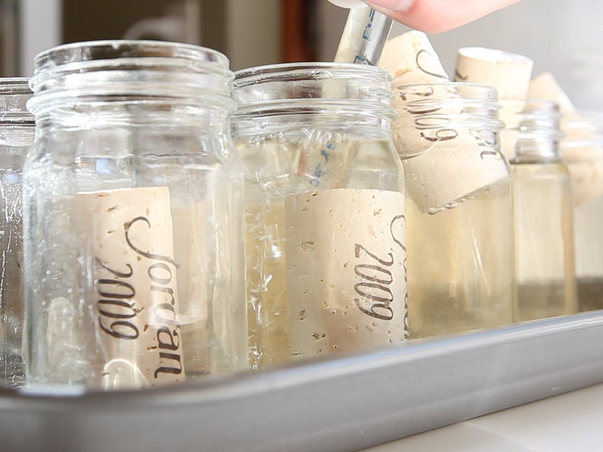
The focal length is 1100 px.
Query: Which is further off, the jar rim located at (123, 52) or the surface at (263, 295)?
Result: The surface at (263, 295)
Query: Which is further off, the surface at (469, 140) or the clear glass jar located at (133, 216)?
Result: The surface at (469, 140)
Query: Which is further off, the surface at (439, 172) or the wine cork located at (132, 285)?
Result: The surface at (439, 172)
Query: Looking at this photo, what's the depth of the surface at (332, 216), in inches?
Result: About 11.2 inches
